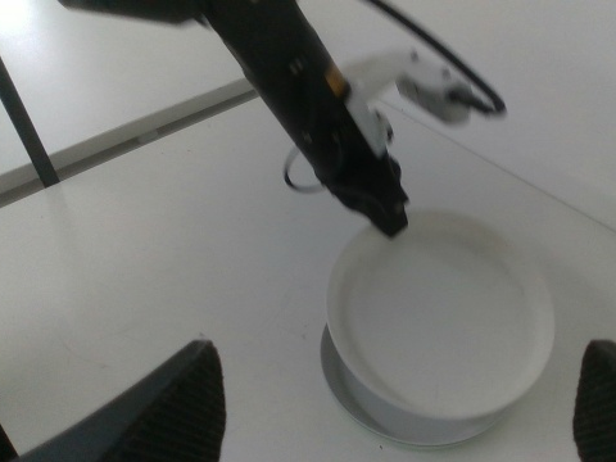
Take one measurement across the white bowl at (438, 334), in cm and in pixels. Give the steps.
True span: about 19.3 cm
Edges: (328, 316), (552, 342)
Span in the image = sqrt((552 - 328)^2 + (342 - 316)^2) = 226 px
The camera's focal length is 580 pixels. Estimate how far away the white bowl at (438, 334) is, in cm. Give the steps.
Depth = focal length * true span / span in the image = 580 * 19.3 / 226 = 49.5 cm
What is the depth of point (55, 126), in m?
0.780
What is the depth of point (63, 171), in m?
0.751
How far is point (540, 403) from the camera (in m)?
0.514
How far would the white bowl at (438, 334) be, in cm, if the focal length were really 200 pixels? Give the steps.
Depth = focal length * true span / span in the image = 200 * 19.3 / 226 = 17.1 cm
